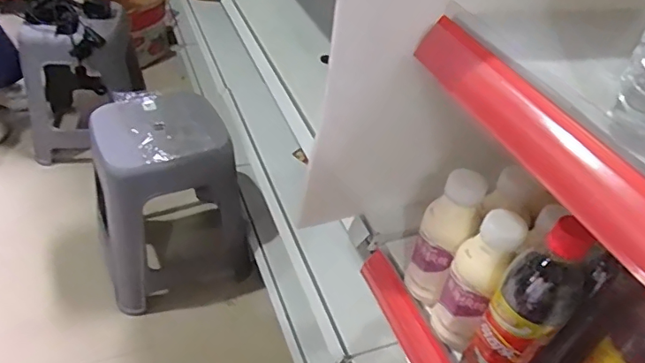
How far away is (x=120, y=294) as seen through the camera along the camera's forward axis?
137.6 cm

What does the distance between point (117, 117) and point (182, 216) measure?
0.521m

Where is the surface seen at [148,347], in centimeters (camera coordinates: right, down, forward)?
(-45.5, 43.5, 131.9)

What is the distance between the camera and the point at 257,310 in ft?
4.628

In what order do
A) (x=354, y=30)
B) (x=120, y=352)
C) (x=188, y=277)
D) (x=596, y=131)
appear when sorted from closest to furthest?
(x=596, y=131) < (x=354, y=30) < (x=120, y=352) < (x=188, y=277)

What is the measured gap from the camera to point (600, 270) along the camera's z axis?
0.441 meters

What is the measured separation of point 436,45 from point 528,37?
135 mm

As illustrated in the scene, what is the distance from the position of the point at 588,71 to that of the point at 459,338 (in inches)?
12.02

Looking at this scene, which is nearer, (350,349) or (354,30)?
(354,30)

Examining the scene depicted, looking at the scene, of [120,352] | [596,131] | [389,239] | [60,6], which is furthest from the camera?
[60,6]

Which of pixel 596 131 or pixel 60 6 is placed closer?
pixel 596 131

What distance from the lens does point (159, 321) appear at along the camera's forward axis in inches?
53.94

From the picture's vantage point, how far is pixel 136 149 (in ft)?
3.892

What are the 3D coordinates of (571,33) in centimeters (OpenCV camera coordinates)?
(25.6, -15.3, 51.7)

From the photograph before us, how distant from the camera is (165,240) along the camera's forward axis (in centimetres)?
161.9

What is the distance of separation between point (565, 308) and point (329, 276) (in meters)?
0.606

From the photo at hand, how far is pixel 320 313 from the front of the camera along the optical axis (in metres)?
0.969

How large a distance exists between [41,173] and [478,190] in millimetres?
1639

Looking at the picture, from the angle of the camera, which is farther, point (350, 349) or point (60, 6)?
point (60, 6)

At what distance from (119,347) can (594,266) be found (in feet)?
3.879

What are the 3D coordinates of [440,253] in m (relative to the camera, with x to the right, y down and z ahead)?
(0.129, 0.079, 0.549)

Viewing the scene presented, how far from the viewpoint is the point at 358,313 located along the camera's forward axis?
92.3cm

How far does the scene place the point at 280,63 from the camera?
137.2 cm
